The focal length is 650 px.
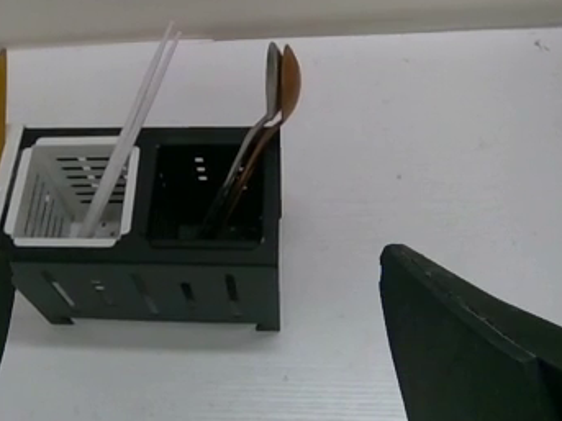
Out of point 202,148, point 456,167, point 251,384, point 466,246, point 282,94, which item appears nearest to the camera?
point 282,94

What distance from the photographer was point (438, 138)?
60.2 centimetres

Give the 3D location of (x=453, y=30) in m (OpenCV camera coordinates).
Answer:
(0.178, -0.188, 0.683)

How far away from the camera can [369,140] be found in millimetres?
602

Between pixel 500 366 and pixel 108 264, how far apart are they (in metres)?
0.35

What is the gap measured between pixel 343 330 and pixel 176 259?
6.76 inches

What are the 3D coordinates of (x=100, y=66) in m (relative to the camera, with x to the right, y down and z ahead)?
(-0.186, -0.149, 0.649)

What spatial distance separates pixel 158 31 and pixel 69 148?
0.26m

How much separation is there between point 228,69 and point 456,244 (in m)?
0.28

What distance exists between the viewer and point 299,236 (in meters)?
0.56

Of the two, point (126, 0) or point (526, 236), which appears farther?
point (126, 0)

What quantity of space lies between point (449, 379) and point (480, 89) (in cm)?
56.1

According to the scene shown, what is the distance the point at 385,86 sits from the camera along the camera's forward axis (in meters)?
0.63

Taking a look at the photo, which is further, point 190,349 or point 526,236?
point 526,236

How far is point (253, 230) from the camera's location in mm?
476

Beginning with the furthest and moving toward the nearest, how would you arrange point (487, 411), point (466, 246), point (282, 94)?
point (466, 246) > point (282, 94) > point (487, 411)

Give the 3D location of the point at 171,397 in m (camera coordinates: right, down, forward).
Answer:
(-0.084, 0.141, 0.491)

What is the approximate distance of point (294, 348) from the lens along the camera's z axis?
20.07 inches

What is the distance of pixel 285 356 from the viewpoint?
0.51 meters

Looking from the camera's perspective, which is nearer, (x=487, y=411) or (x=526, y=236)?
(x=487, y=411)

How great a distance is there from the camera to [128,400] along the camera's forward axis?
0.49 metres

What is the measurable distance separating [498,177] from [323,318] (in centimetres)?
20.2

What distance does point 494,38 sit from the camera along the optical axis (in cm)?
65.8
